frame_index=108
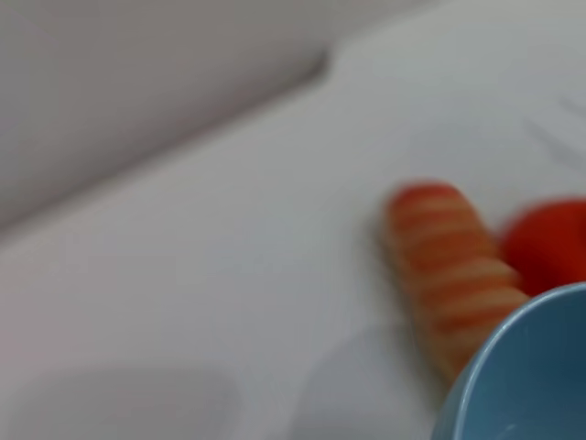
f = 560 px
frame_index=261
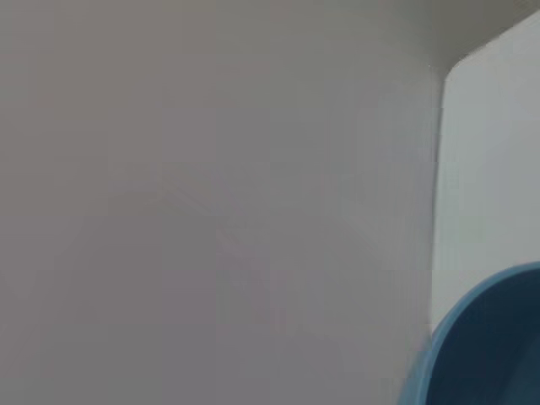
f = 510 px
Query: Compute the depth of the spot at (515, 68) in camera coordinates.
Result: That's 0.590m.
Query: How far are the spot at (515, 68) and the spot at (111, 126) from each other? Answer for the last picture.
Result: Around 0.462m, point to point.
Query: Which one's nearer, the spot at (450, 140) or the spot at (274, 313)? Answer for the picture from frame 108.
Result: The spot at (274, 313), it seems.
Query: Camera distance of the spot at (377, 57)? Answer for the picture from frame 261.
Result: About 0.611m from the camera.
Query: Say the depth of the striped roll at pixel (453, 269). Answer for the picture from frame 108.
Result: About 0.298m from the camera.
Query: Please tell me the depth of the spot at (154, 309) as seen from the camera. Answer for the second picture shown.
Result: Depth: 0.346m.
